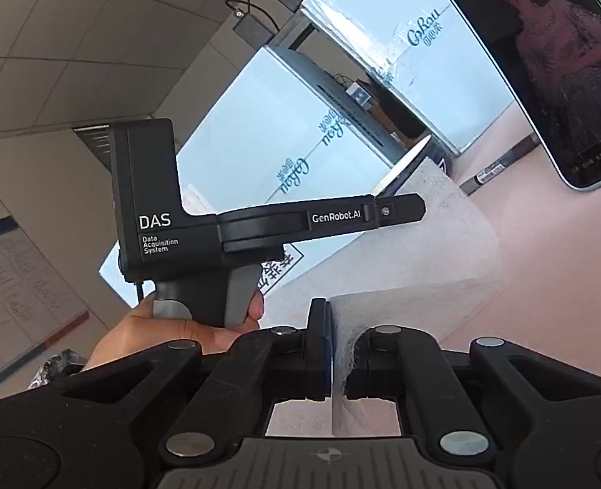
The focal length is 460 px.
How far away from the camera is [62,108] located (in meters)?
3.133

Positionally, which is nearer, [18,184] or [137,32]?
[18,184]

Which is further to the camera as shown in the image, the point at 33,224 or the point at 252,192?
the point at 33,224

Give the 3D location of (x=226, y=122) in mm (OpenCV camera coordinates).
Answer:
(-100, -161, 602)

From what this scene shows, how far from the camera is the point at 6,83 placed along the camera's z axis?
7.689ft

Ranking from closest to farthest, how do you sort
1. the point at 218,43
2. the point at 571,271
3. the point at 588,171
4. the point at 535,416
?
the point at 535,416 → the point at 571,271 → the point at 588,171 → the point at 218,43

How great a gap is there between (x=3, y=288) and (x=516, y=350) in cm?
251.3

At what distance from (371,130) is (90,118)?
12.105 ft

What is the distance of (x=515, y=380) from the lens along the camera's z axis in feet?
0.235

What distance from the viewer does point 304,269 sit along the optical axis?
64.9cm

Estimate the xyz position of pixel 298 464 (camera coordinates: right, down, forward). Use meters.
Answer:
(-0.001, 0.029, 0.056)

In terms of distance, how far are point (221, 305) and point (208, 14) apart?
4.201 m

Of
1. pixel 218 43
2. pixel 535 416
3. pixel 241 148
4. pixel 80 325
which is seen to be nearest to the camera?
pixel 535 416

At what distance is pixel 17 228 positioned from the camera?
237.0cm

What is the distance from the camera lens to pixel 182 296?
25.9 centimetres

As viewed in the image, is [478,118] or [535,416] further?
[478,118]

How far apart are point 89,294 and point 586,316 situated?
2.708 metres

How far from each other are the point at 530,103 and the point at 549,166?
0.263 ft

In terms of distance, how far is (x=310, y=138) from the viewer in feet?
1.905

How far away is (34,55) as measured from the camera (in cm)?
236.8

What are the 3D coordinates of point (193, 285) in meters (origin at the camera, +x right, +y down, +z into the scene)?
(-0.060, 0.024, 0.257)

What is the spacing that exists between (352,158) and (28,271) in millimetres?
2300

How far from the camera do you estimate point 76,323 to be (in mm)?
2274
